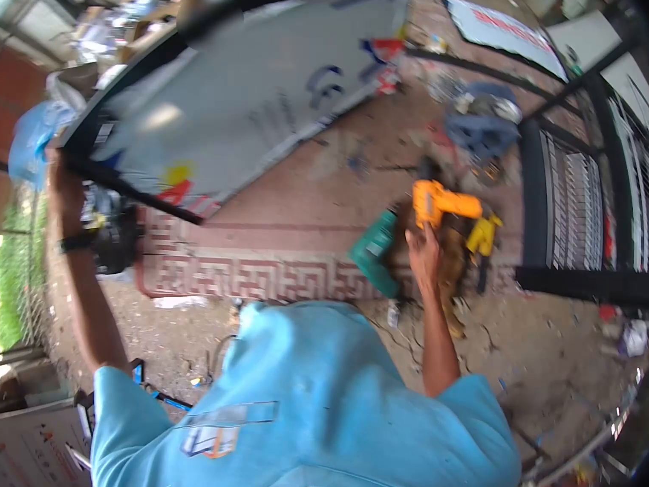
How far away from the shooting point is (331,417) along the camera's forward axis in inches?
7.26

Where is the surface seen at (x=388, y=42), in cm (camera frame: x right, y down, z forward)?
(16.0, -46.2, 46.1)

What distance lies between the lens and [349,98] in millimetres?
576

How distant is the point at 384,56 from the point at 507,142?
411 mm

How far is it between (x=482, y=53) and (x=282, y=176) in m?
0.895

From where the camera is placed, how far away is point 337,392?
0.221m

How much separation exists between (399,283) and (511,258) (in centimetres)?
37.6

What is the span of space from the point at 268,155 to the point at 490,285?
69.6cm

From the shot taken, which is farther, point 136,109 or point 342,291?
point 342,291

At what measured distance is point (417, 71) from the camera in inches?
25.84

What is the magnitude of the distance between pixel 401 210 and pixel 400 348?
1029mm

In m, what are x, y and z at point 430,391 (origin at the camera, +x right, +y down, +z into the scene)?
(0.196, 0.265, 0.391)

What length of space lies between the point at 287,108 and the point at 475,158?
0.553 metres

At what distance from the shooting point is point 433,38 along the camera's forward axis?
0.627 meters

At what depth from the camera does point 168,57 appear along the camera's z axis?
0.740 ft

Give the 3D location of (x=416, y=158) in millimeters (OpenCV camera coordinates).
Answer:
(248, -225, 643)

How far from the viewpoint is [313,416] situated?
183 millimetres

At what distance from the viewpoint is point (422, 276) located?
48.8 centimetres

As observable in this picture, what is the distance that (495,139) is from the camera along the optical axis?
562 millimetres

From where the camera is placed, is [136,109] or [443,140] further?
[443,140]
